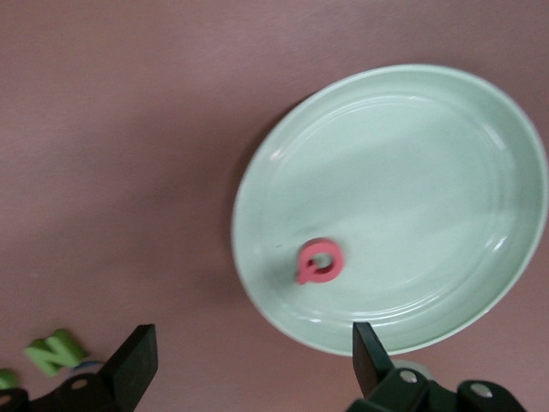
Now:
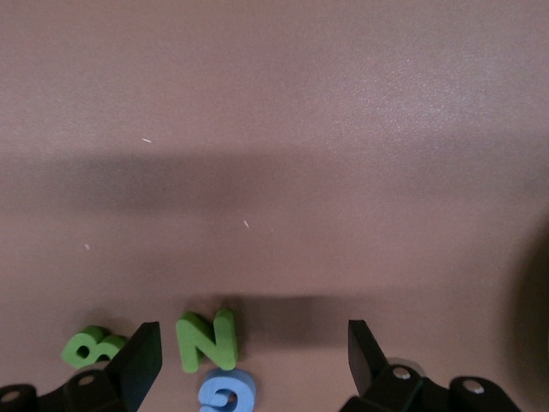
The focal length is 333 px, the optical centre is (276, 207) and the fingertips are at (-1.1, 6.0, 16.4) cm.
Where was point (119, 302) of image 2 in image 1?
out of view
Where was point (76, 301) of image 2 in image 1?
out of view
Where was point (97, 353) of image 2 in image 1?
out of view
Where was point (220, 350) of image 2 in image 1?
[65, 356]
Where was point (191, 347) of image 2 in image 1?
[44, 361]
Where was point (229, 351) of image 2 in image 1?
[70, 355]
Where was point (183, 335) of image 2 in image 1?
[34, 356]
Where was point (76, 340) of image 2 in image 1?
out of view
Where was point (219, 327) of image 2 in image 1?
[54, 343]
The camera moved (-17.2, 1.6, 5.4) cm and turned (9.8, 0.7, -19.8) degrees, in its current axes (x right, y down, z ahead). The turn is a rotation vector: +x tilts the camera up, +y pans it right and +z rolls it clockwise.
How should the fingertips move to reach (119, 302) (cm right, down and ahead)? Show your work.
Same point in image 1: out of view, so can't triangulate
Estimated depth: about 18.2 cm
Right of the camera = (x - centre x) * depth / focal length = (119 - 276) * 18.2 / 333 = -8.6 cm
Down from the camera = (y - centre y) * depth / focal length = (302 - 207) * 18.2 / 333 = 5.2 cm
From the fingertips = (right, down, depth) - fingertips = (-8.6, 5.2, 18.2) - (-1.1, 6.0, 16.4) = (-7.5, -0.8, 1.8) cm
Would closing now pinch that exact spot? no
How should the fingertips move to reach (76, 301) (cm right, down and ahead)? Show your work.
Same point in image 1: out of view, so can't triangulate
Estimated depth: about 18.3 cm
Right of the camera = (x - centre x) * depth / focal length = (76 - 276) * 18.3 / 333 = -11.0 cm
Down from the camera = (y - centre y) * depth / focal length = (301 - 207) * 18.3 / 333 = 5.2 cm
From the fingertips = (right, down, depth) - fingertips = (-11.0, 5.2, 18.3) - (-1.1, 6.0, 16.4) = (-9.9, -0.8, 1.9) cm
Would closing now pinch that exact spot? no
